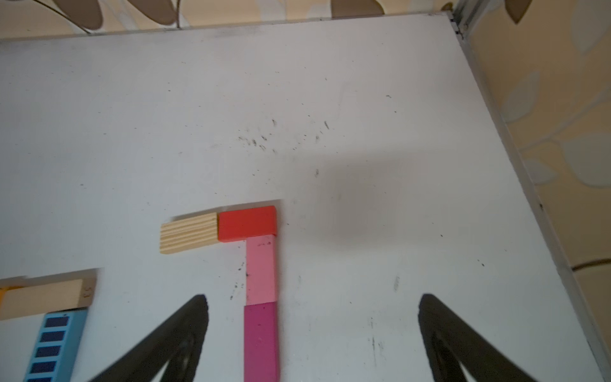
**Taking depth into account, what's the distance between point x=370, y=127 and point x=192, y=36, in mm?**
roughly 349 mm

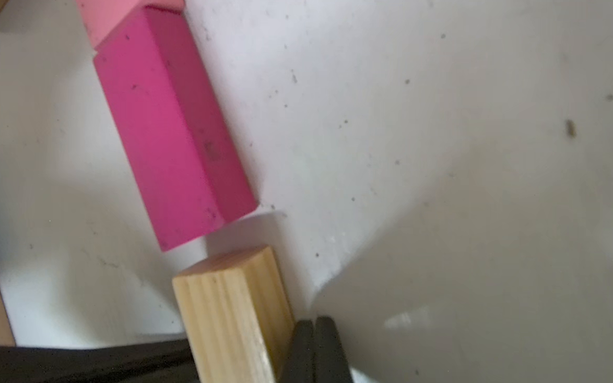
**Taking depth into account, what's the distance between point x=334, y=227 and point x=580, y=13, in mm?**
roughly 67 mm

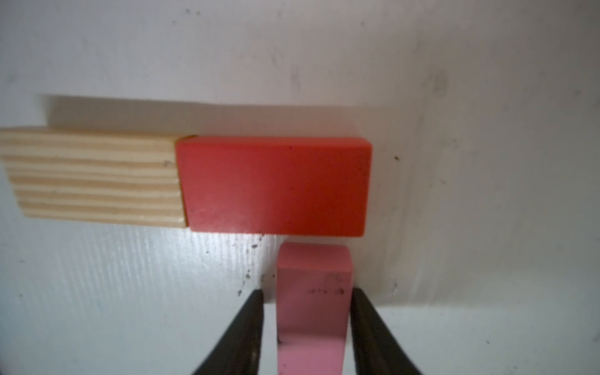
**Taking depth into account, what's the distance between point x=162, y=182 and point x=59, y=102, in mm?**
roughly 50 mm

